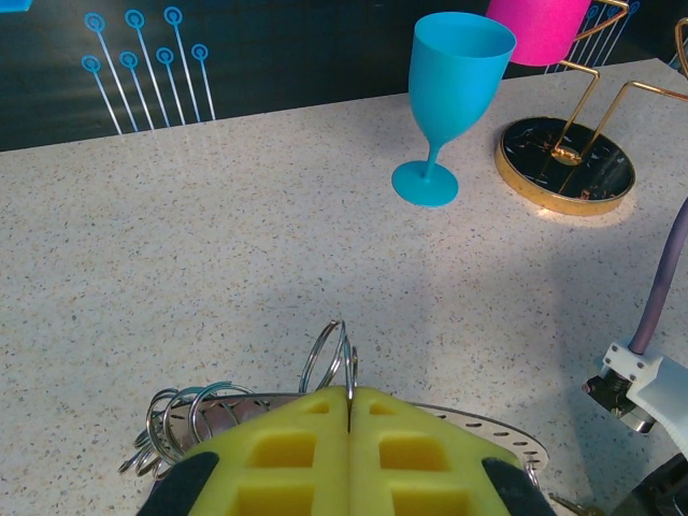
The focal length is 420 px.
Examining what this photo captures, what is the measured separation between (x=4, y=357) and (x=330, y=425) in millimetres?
371

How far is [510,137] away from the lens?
502mm

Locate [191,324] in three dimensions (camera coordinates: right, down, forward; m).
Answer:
(-0.129, 0.056, 0.353)

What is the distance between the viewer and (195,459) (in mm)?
63

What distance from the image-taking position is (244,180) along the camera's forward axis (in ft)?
1.514

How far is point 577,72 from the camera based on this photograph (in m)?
0.648

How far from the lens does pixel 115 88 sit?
458mm

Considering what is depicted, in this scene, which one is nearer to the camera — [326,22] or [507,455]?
[507,455]

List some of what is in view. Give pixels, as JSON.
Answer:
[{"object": "keyring", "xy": [473, 421]}]

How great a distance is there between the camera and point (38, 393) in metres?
0.311

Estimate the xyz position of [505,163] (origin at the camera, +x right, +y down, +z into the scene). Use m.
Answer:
(0.186, -0.107, 0.479)

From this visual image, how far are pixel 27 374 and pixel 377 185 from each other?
361 millimetres

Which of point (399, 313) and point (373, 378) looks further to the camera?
point (399, 313)

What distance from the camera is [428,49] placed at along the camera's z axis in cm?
32.8

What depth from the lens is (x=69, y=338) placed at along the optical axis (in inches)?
13.36

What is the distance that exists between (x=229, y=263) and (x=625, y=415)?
32.1 centimetres

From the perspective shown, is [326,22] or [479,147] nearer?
[326,22]

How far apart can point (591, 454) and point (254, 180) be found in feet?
1.303
